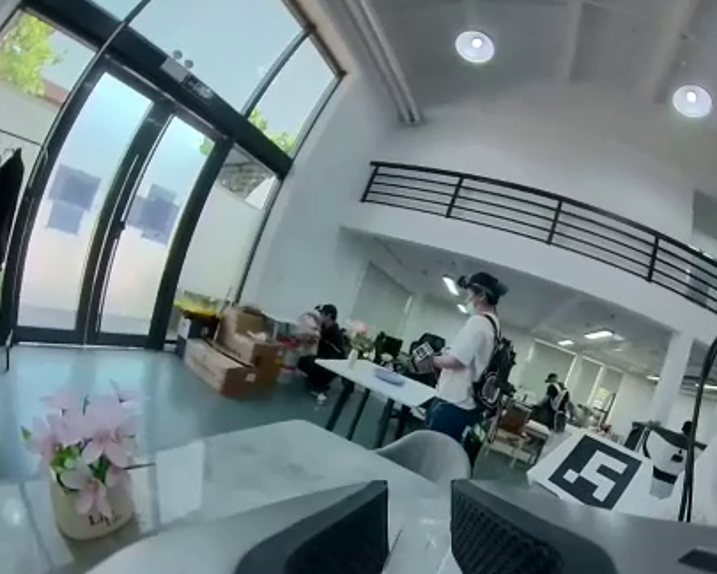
Query: Would you say the spot at pixel (x=615, y=238) is behind the spot at pixel (x=266, y=431), depth-wise, from the camera's view?
Result: Yes
Query: Would you say the spot at pixel (x=360, y=160) is behind the spot at pixel (x=197, y=231), depth-wise, from the camera's view?
Result: Yes
Query: Would you say the spot at pixel (x=257, y=201) is behind the spot at pixel (x=372, y=217), depth-wise, from the camera's view?
Result: No
Query: For the log: distance between the spot at pixel (x=542, y=224) and the spot at pixel (x=257, y=201)?
Result: 3.75 metres
Query: At what distance from the camera does the spot at pixel (x=542, y=224) appear?
Result: 3.20 metres
